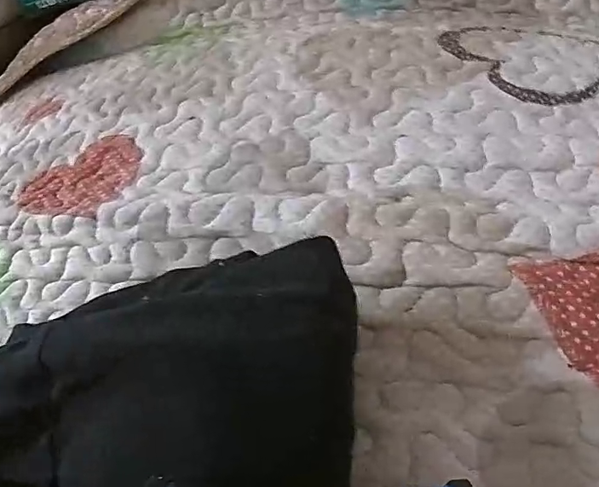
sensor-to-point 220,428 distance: 151mm
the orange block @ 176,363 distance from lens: Not in view
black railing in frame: No
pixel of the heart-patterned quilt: 486,241
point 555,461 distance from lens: 170mm
